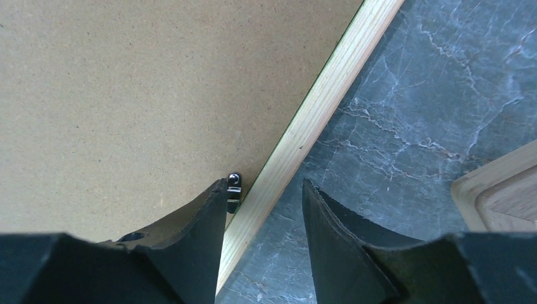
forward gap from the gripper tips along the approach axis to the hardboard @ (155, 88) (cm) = 3.9
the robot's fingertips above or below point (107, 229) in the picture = above
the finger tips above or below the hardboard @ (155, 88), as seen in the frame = below
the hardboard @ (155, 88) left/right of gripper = left
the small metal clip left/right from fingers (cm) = left by 1.7
